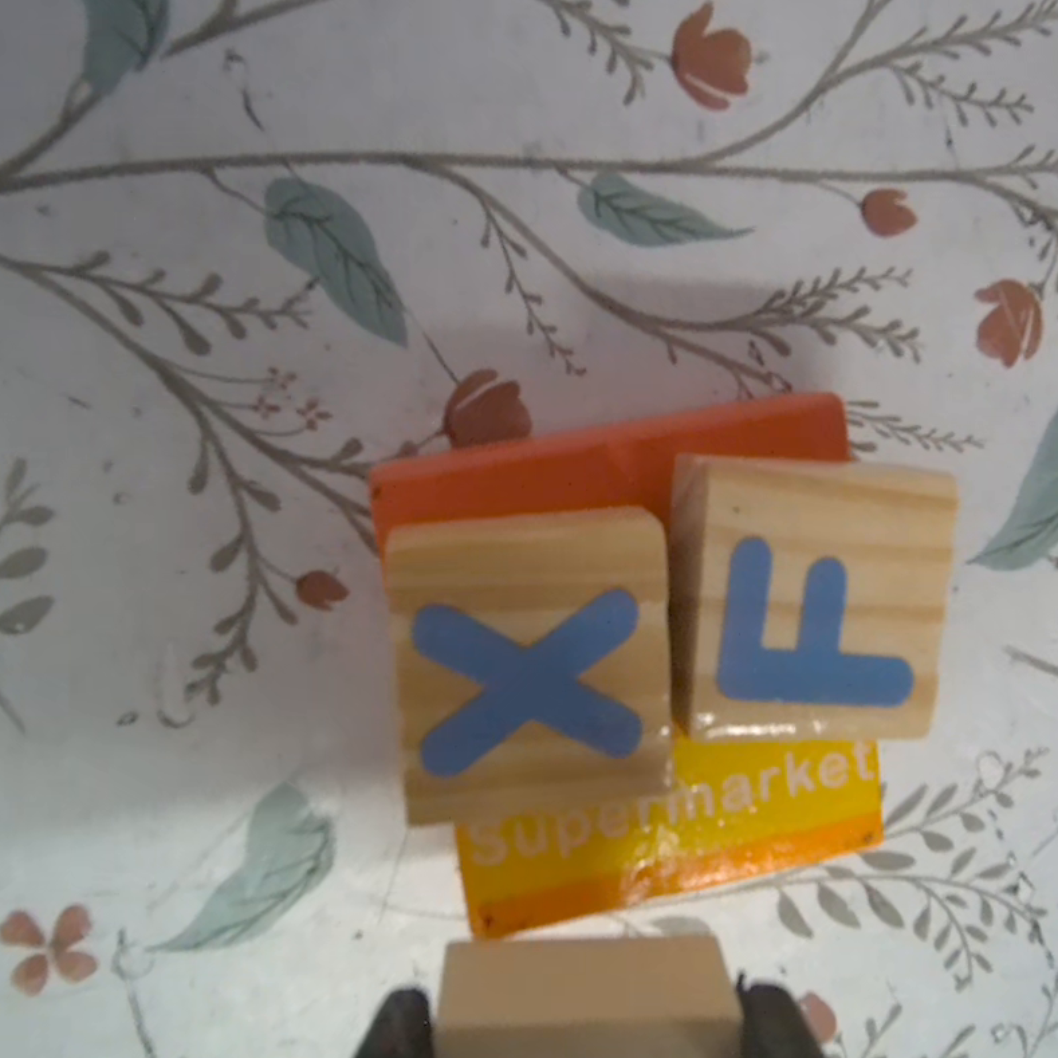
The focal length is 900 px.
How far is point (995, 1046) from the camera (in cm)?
15.3
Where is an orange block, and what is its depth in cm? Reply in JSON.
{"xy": [586, 469], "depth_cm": 11.0}
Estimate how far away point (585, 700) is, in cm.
9.8
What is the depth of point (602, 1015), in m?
0.09
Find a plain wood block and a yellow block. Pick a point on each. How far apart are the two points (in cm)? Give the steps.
Plain wood block: at (810, 553), depth ≈ 10.0 cm
Yellow block: at (766, 810), depth ≈ 12.1 cm
Offset across the image ≈ 3.3 cm
Depth offset = 12.1 − 10.0 = 2.1 cm
Total distance = √(offset across the image² + depth offset²) = √(3.3² + 2.1²) = 3.9 cm
